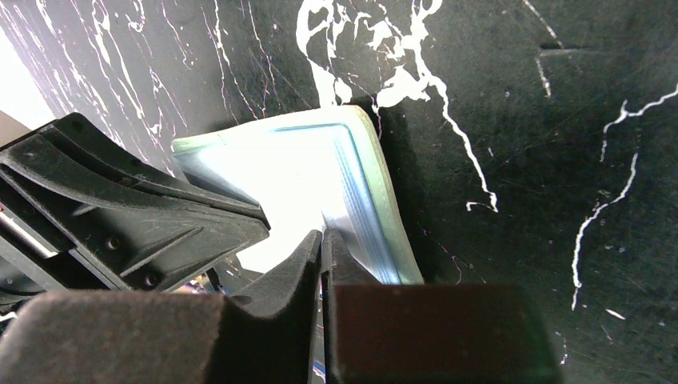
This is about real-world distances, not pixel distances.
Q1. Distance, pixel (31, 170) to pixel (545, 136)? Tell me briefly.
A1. Somewhere around 19.5 cm.

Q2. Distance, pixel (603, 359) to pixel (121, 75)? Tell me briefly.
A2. Somewhere around 31.8 cm.

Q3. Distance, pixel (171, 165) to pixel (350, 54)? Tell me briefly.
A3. Somewhere around 22.3 cm.

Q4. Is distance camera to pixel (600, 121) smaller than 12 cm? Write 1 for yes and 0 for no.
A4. 1

